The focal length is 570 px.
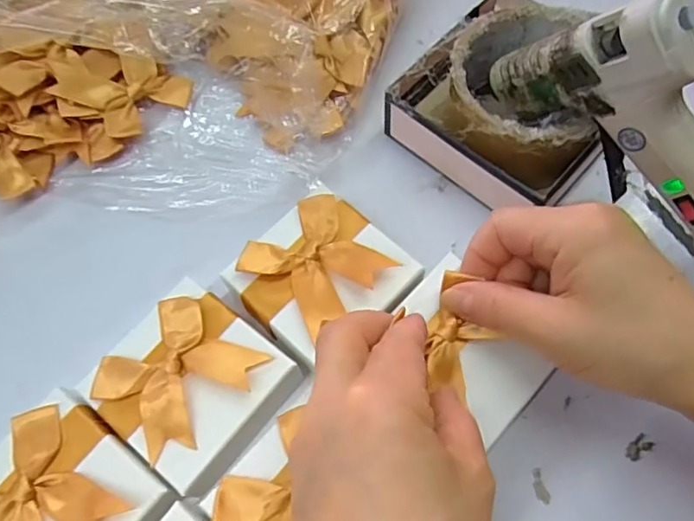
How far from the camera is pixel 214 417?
0.802 feet

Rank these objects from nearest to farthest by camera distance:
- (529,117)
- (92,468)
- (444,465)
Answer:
1. (444,465)
2. (92,468)
3. (529,117)

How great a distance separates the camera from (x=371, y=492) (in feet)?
0.539

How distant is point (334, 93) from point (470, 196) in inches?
3.76

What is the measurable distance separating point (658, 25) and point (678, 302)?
0.099 metres

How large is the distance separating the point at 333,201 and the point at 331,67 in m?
0.089

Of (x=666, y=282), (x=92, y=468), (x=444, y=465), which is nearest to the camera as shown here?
(x=444, y=465)

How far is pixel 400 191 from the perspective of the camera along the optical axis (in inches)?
12.39

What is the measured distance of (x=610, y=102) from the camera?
24.0 cm

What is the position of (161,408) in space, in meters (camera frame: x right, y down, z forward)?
(-0.077, 0.061, 0.241)

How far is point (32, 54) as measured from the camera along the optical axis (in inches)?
12.65

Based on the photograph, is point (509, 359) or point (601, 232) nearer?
point (601, 232)

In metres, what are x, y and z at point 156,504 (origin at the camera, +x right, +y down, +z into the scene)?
(-0.076, 0.097, 0.232)

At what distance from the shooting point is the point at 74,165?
32.8 centimetres

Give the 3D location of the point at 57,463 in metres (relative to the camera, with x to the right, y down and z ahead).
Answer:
(-0.119, 0.083, 0.239)

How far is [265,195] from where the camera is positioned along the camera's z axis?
0.318m

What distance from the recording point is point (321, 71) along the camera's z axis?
0.321 metres

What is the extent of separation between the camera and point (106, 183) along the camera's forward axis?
12.75 inches

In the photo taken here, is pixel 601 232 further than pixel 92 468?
No

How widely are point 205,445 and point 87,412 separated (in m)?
0.054

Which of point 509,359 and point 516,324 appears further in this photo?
point 509,359

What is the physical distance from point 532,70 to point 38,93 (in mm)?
260

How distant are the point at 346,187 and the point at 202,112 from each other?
9.8 cm
